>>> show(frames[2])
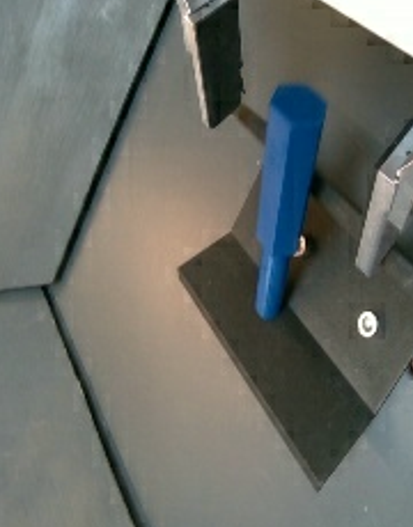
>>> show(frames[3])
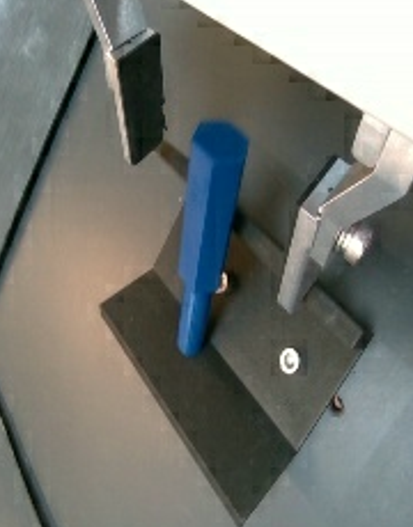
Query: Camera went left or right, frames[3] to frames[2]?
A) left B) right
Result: A
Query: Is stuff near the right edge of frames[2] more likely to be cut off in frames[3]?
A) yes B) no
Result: B
